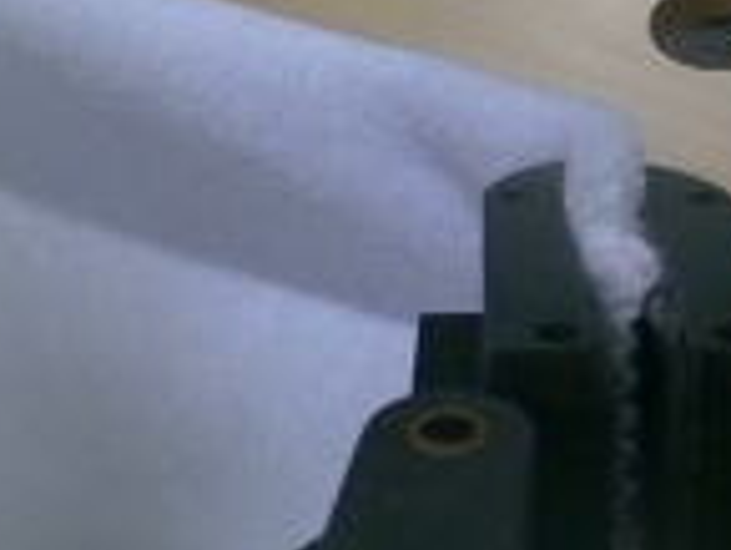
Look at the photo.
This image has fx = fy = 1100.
Prompt: The point at (x=375, y=229) and the point at (x=410, y=456): which one is nearer to the camera?
A) the point at (x=375, y=229)
B) the point at (x=410, y=456)
Response: B) the point at (x=410, y=456)

Prompt: Let me check the distance from the point at (x=375, y=229) to the point at (x=400, y=174). (in inches)
Response: 0.4 in

Prompt: depth of the point at (x=673, y=47) relative to the point at (x=420, y=461), how much more
A) 39.2 in
B) 20.9 in
C) 5.9 in
D) 11.1 in
Response: D) 11.1 in

Prompt: Find the depth of the point at (x=400, y=174).
A) 4.1 in
B) 12.4 in
C) 8.6 in
D) 5.9 in
Response: D) 5.9 in

Prompt: Can you tell how far the point at (x=63, y=481) is from the camera?
A) 5.1 in
B) 8.1 in
C) 3.3 in
D) 2.1 in
Response: B) 8.1 in

Prompt: How far off is the point at (x=410, y=456) from the point at (x=63, y=481)?
A) 11.3 in
B) 21.8 in
C) 5.9 in
Response: C) 5.9 in

